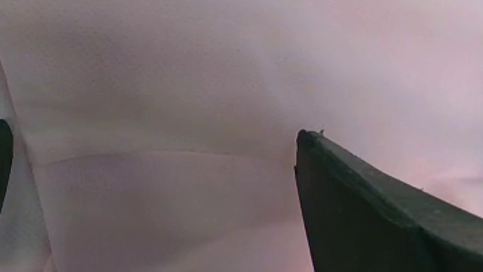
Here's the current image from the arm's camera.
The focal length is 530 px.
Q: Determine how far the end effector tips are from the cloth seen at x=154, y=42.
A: 2.7 centimeters
